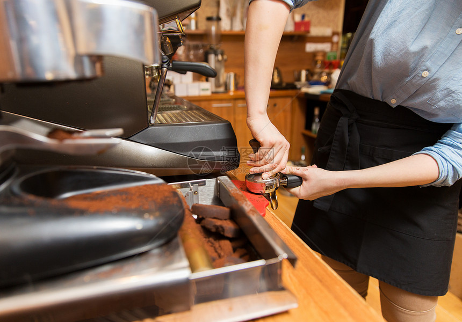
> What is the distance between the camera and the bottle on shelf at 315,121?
roughly 230.8 centimeters
